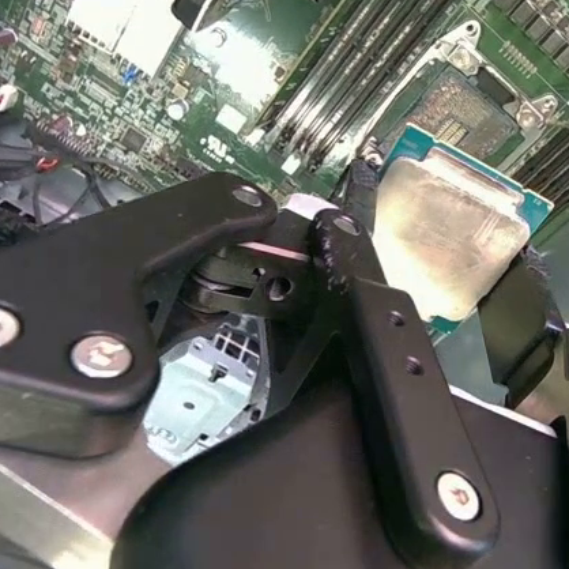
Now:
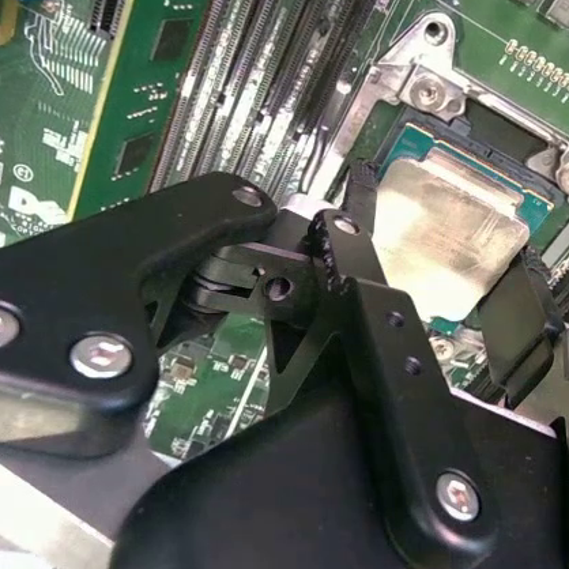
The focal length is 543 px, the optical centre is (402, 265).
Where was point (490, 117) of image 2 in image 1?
[489, 79]
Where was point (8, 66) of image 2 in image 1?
[246, 0]
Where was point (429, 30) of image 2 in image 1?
[468, 28]
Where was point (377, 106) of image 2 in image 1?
[433, 61]
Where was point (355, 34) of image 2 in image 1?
[433, 23]
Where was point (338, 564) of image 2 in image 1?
on the gripper
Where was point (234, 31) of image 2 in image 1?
[372, 8]
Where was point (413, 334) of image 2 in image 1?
on the gripper
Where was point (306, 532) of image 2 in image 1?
on the gripper
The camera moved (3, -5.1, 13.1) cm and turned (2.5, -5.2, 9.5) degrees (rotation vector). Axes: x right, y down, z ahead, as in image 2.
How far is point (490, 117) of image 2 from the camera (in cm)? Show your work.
Match in image 1: (489, 79)
Lens distortion: small
Without the rotation = (489, 79) rotated by (-2.5, 5.2, -9.5) degrees = (508, 86)
Parallax in y = 86 − 117 = -31 px
Pixels from centre = 86 − 265 = -179 px
Depth = (focal length × move down − pixels from centre × move ahead) ÷ parallax = (543 × (-5.1) − (-179) × 13.1) ÷ (-31) = (-2769.3 − (-2344.9)) ÷ (-31) = -424.4 ÷ (-31) = 13.7 cm
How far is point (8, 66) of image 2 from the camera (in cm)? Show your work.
Match in image 1: (246, 0)
Lens distortion: too large to triangulate
Estimated depth ≈ 13.4 cm
